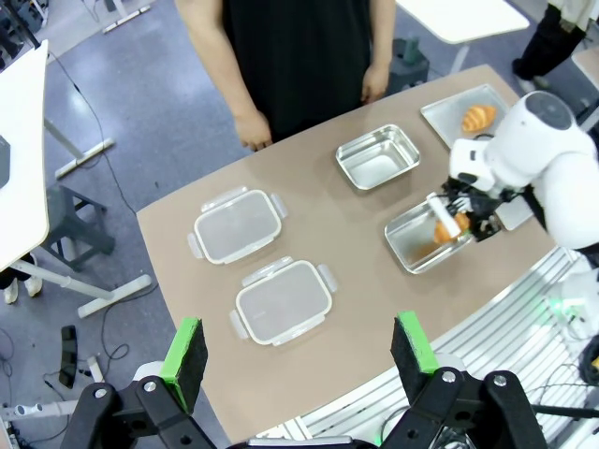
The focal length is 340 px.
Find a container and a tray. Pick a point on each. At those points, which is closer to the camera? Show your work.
Container: at (284, 299), depth: about 71.3 cm
Tray: at (381, 154), depth: about 82.8 cm
Comparison: 71.3 < 82.8
Closer: container
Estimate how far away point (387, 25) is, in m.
0.788
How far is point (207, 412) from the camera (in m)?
1.422
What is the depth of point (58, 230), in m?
1.350
